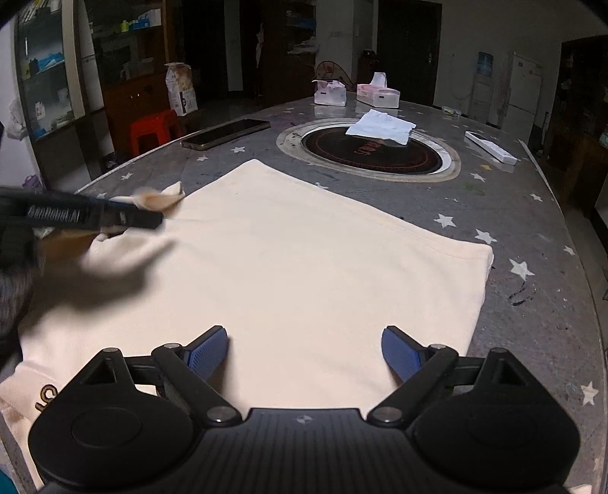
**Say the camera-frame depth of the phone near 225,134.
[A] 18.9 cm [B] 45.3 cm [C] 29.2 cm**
[B] 45.3 cm

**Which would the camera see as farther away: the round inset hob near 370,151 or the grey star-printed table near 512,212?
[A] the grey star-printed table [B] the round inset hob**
[B] the round inset hob

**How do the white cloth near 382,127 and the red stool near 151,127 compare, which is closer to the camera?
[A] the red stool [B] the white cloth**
[B] the white cloth

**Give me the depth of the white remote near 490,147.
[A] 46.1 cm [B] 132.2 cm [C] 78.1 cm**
[A] 46.1 cm

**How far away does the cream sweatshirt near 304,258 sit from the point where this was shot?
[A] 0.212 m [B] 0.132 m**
[A] 0.212 m

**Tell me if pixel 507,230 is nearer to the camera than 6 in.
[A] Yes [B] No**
[B] No

